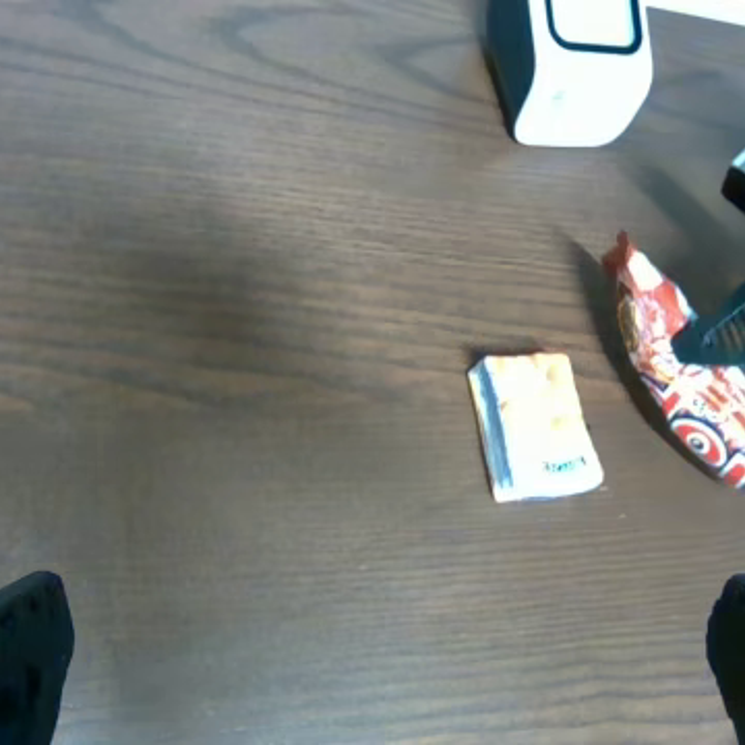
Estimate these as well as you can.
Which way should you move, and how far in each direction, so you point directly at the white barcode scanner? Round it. Right: 11 centimeters, up: 7 centimeters
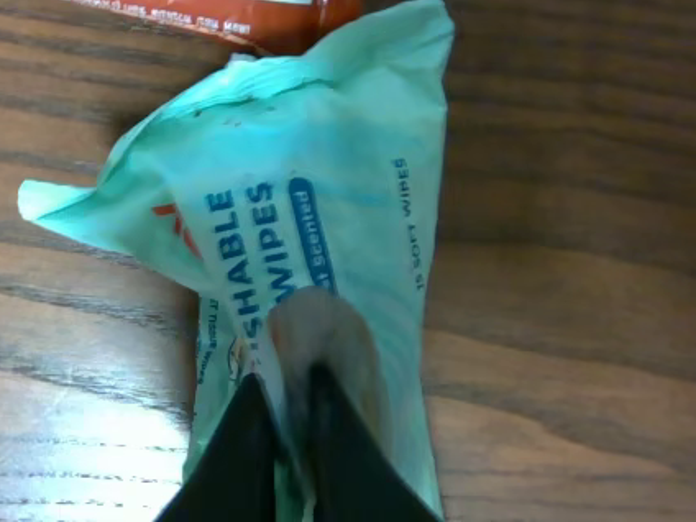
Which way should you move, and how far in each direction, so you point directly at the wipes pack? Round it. Left: 0 centimeters, up: 4 centimeters
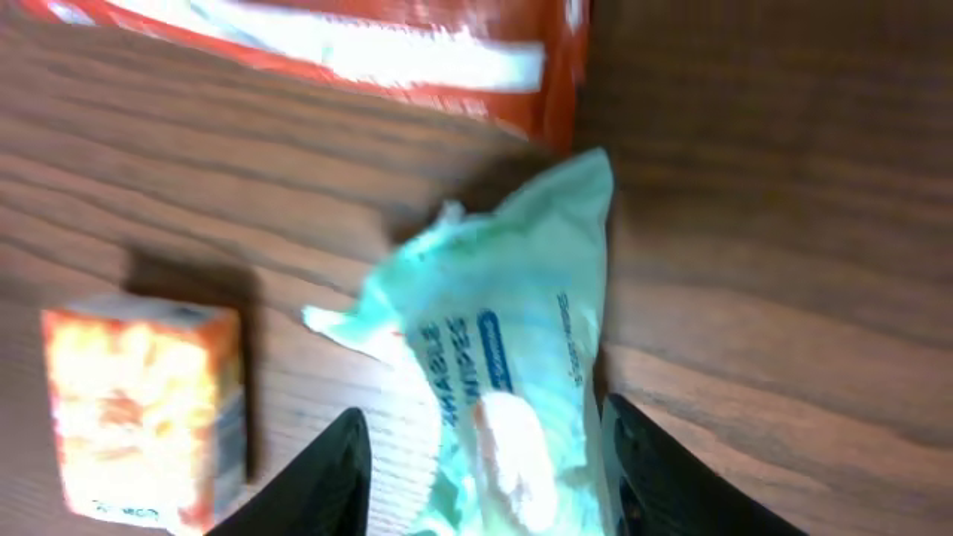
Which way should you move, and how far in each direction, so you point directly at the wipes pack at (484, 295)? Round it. Right: 0 centimeters, up: 2 centimeters
